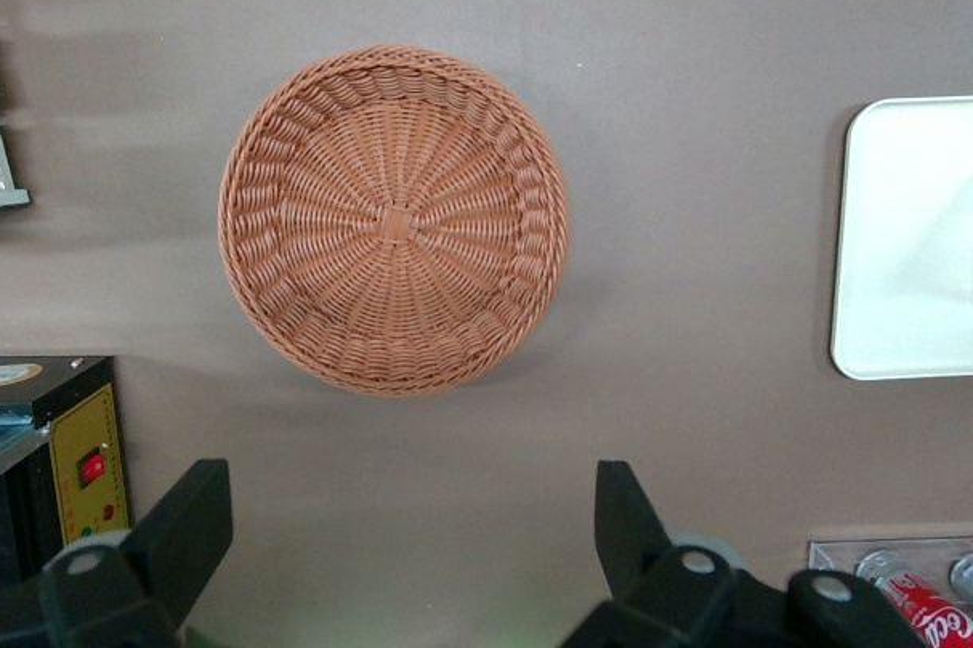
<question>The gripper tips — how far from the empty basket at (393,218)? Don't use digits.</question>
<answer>Forty-one centimetres</answer>
